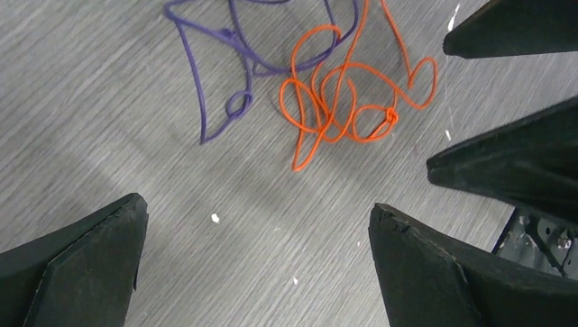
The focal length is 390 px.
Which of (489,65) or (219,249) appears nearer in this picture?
(219,249)

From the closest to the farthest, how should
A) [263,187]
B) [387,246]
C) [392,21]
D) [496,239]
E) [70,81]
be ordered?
[387,246] < [70,81] < [263,187] < [392,21] < [496,239]

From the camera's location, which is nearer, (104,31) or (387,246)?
(387,246)

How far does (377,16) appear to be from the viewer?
0.864 ft

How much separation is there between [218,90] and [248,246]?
8.6 centimetres

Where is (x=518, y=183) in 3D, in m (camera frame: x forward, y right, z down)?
(0.157, 0.089, 0.008)

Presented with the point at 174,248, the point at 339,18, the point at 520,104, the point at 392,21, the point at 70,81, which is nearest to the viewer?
the point at 70,81

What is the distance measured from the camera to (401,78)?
273 millimetres

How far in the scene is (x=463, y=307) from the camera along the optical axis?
0.081m

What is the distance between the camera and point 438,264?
9.2 centimetres

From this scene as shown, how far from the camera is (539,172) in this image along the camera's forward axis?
0.482ft

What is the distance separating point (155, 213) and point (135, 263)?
5.9 cm

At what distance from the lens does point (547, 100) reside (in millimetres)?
358

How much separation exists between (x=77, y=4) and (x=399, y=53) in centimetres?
20.1

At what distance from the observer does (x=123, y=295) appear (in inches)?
4.76

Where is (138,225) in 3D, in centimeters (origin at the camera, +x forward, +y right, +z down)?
(13.5, -5.4, 2.2)

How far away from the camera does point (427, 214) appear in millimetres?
281

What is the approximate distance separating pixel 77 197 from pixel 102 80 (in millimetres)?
56

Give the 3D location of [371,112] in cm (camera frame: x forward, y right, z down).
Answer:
(25.8, 5.3, -3.4)

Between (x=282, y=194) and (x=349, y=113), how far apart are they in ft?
0.228

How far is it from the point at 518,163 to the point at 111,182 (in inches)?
6.78

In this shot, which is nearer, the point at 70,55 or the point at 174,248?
the point at 70,55

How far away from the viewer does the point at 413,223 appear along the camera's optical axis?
0.114 metres
